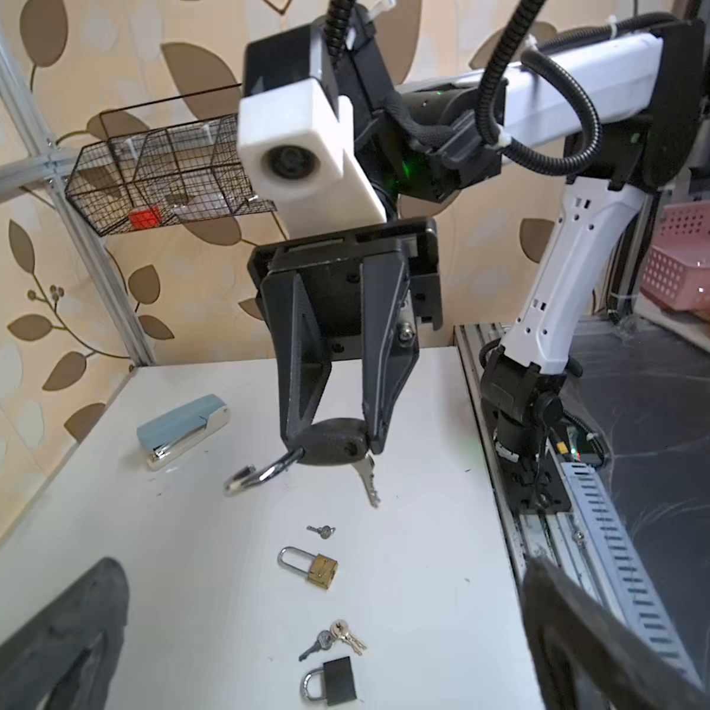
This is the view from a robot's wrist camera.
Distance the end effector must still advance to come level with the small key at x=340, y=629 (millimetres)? 193 mm along the approach axis.
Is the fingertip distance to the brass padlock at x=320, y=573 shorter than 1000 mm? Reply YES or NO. YES
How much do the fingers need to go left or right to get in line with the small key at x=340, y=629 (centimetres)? Best guess: 1.9 cm to the right.
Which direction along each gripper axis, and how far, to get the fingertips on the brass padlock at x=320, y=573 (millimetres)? Shift 2 mm to the left, 332 mm down and 246 mm forward.
